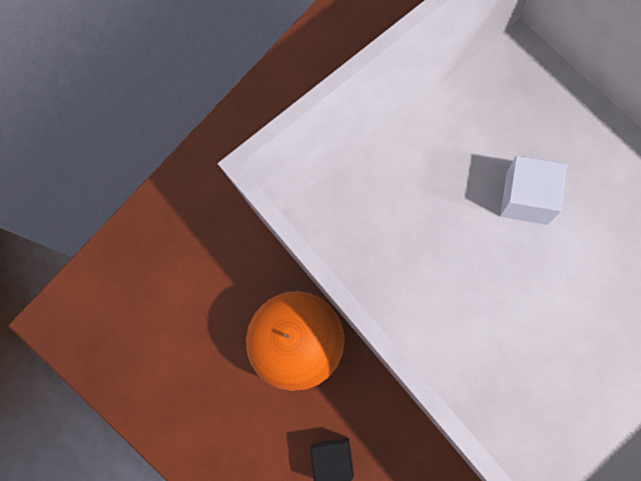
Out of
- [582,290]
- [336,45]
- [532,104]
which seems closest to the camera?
[582,290]

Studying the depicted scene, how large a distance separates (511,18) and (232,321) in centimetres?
34.8

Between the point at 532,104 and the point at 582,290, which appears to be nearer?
the point at 582,290

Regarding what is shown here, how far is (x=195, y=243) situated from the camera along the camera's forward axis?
487mm

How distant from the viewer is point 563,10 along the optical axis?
0.447m

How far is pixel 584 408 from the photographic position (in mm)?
416

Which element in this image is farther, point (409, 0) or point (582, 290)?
point (409, 0)

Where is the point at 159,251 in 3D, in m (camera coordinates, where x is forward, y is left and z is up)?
(0.489, 0.133, -0.009)

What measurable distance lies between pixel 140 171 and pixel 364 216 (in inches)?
23.68

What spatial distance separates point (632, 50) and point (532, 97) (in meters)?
0.087

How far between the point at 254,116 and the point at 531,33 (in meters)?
0.254

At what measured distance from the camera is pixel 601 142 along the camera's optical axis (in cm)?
46.4

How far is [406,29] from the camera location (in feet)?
1.244

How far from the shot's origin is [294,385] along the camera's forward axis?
401 mm

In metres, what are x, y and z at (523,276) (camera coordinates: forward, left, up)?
(0.445, -0.160, -0.028)

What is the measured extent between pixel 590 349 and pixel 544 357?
0.036m

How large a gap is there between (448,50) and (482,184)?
0.111m

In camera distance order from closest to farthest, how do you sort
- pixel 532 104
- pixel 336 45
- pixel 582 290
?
pixel 582 290 → pixel 532 104 → pixel 336 45

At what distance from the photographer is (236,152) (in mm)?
371

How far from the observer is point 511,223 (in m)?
0.456

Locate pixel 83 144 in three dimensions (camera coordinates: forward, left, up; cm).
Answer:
(82.0, 32.6, 13.2)

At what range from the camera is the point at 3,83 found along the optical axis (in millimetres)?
658
